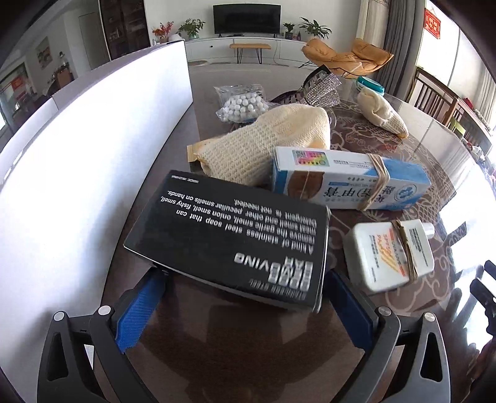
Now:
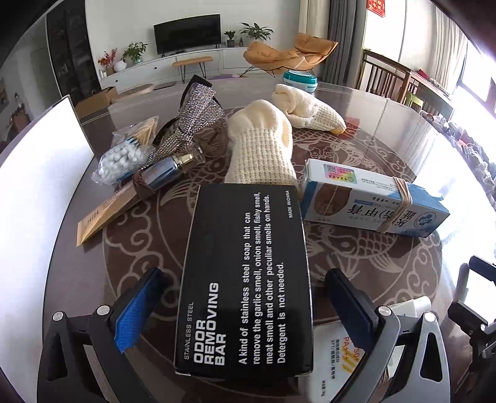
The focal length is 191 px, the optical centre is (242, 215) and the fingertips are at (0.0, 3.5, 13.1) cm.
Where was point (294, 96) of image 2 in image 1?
[379, 100]
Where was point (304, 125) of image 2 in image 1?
[381, 124]
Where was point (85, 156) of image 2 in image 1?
[187, 98]
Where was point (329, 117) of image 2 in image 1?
[398, 123]
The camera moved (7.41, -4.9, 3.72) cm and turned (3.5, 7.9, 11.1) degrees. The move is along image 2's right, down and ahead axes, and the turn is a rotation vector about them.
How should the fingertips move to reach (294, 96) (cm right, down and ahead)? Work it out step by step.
Same point in image 1: (379, 100)
Lens distortion: too large to triangulate
Estimated depth ≈ 17.3 cm
Right of the camera ≈ 5.6 cm
Down from the camera ≈ -12.9 cm
From the fingertips = (right, down, depth) - fingertips = (5.6, -12.9, 17.3) - (0.0, 3.5, 13.1) = (5.6, -16.4, 4.2) cm
Would closing now pinch that exact spot? no
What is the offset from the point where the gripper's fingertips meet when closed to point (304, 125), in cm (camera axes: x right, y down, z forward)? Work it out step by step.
Same point in image 1: (381, 124)
Lens distortion: too large to triangulate
Estimated depth ≈ 20.2 cm
Right of the camera ≈ 7.4 cm
Down from the camera ≈ -10.8 cm
From the fingertips = (right, down, depth) - fingertips = (7.4, -10.8, 20.2) - (0.0, 3.5, 13.1) = (7.4, -14.3, 7.1) cm
Would closing now pinch that exact spot? no
